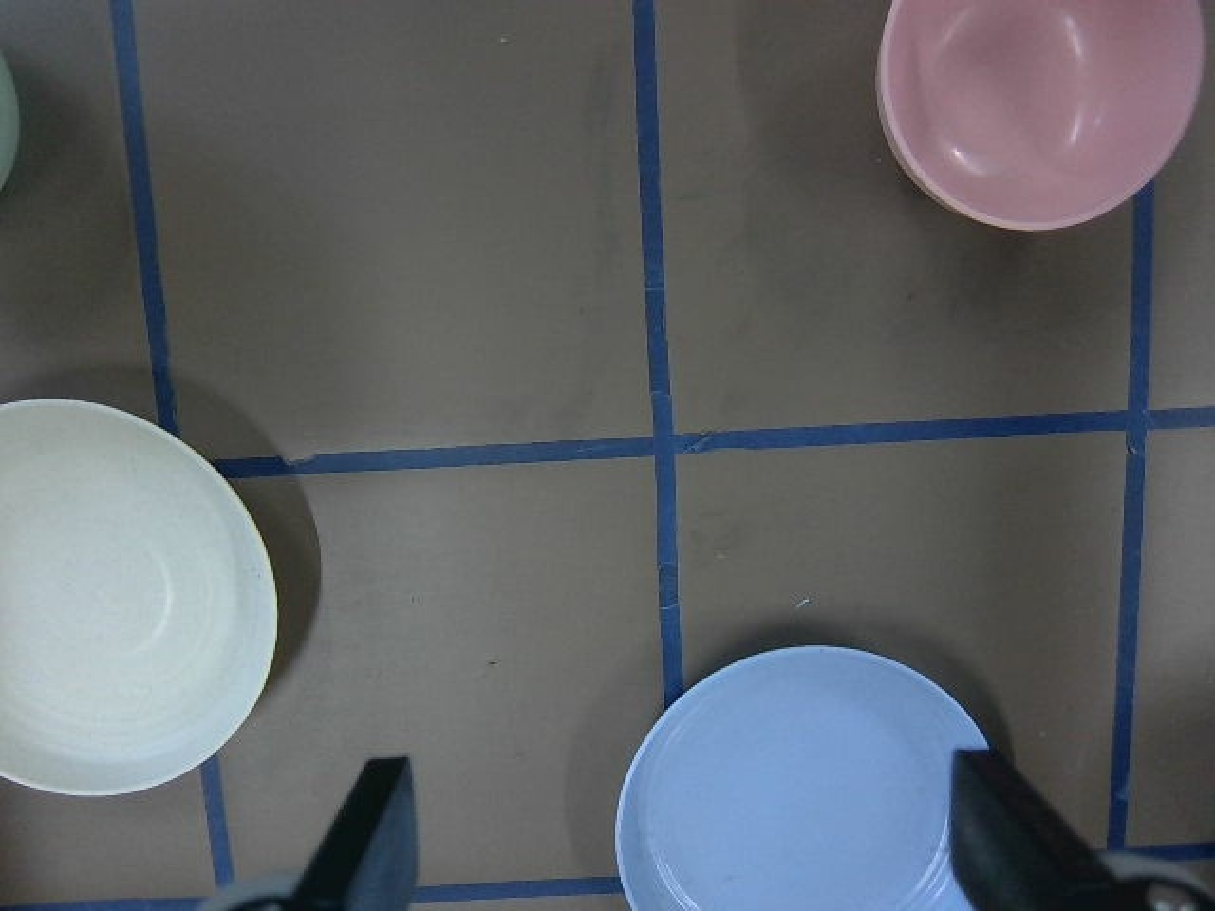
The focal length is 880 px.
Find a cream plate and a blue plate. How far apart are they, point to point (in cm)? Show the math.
Cream plate: at (116, 596), depth ≈ 44.8 cm
Blue plate: at (805, 786), depth ≈ 46.8 cm
Gap in the image plane ≈ 36.9 cm
Depth gap = 46.8 - 44.8 = 2.0 cm
Total distance = sqrt(gap in the image plane^2 + depth gap^2) = sqrt(36.9^2 + 2.0^2) = 37.0 cm
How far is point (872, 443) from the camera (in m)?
0.445
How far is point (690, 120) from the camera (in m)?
0.422
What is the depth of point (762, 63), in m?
0.418
